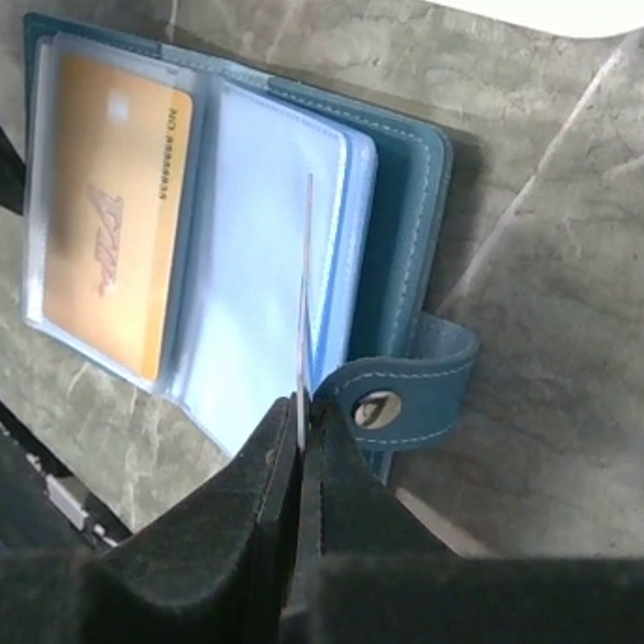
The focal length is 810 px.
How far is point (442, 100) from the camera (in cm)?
17.4
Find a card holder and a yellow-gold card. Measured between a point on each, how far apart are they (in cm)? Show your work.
Card holder: at (281, 131), depth: about 18.9 cm
Yellow-gold card: at (122, 117), depth: about 22.1 cm
Offset in the image plane: about 4.7 cm
Depth offset = 22.1 - 18.9 = 3.2 cm
Distance = sqrt(offset in the image plane^2 + depth offset^2) = sqrt(4.7^2 + 3.2^2) = 5.7 cm
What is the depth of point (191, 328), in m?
0.23
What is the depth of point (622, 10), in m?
0.10
